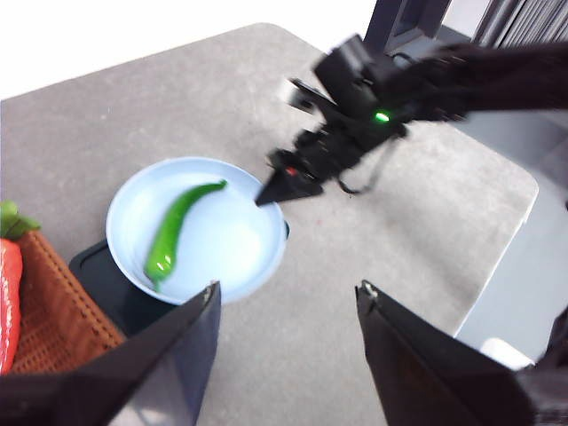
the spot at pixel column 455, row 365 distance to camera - 8 cm
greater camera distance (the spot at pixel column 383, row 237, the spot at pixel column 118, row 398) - the spot at pixel column 383, row 237
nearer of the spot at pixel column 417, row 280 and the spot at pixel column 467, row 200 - the spot at pixel column 417, row 280
